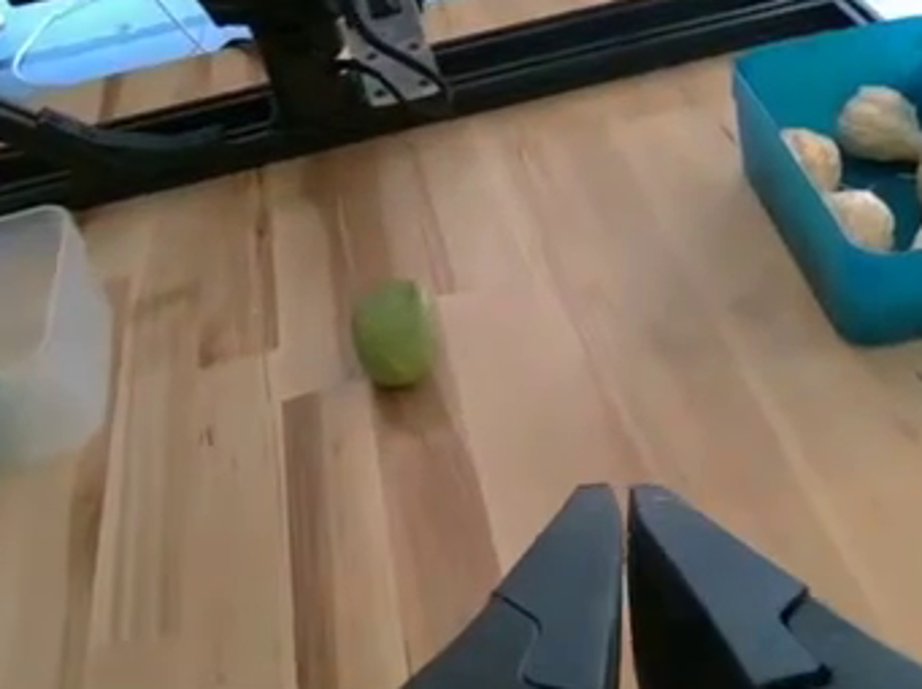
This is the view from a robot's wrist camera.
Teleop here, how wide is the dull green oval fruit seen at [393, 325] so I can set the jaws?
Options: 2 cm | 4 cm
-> 4 cm
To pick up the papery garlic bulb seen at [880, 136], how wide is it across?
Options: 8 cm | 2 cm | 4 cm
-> 4 cm
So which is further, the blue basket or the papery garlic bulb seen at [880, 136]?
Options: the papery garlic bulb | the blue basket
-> the papery garlic bulb
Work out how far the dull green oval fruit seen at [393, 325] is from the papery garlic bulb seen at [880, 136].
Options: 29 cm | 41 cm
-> 29 cm
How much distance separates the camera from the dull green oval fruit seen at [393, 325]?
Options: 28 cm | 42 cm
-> 42 cm
